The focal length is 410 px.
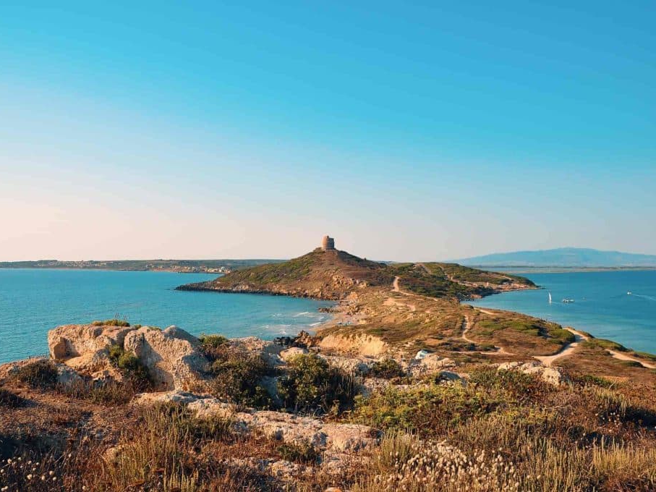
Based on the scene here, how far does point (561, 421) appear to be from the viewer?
28.2ft

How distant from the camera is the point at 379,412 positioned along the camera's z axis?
365 inches

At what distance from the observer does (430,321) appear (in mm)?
55279

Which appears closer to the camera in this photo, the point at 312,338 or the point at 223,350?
the point at 223,350

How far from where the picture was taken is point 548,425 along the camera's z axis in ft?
26.8

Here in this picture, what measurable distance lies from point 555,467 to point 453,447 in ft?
4.73

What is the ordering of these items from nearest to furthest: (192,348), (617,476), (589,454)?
(617,476)
(589,454)
(192,348)

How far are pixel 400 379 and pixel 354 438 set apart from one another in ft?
23.2

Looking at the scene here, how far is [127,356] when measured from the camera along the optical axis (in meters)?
14.7

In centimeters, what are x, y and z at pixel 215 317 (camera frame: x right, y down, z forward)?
(-2029, 1316, 7404)

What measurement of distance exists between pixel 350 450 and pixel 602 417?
6.89 metres

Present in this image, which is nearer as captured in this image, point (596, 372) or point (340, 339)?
point (596, 372)

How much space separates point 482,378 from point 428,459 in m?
8.20

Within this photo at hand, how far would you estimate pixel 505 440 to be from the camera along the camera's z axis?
689 centimetres

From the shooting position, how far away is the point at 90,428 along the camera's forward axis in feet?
27.1

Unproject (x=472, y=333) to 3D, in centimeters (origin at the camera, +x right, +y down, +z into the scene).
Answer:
(1572, 958, 4513)

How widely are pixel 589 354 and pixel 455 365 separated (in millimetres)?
21459

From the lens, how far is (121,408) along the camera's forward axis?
9952 millimetres

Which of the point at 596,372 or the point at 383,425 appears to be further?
the point at 596,372

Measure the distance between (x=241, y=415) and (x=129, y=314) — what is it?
74348 millimetres

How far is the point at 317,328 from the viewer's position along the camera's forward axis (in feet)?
214

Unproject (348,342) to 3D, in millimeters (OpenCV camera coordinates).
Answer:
(2307, 11236, 47528)

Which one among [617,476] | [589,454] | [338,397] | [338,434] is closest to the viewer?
[617,476]
